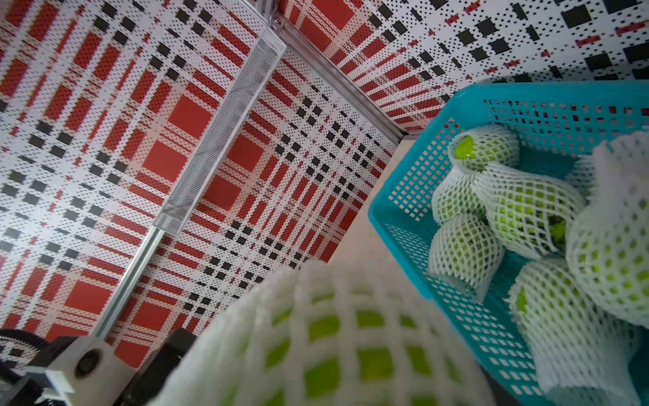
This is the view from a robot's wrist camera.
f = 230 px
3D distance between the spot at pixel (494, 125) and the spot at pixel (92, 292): 89.6 cm.
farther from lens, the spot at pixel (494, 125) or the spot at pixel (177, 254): The spot at pixel (177, 254).
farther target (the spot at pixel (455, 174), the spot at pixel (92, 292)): The spot at pixel (92, 292).
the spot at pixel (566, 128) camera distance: 26.9 cm.
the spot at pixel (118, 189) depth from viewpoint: 51.5 cm.
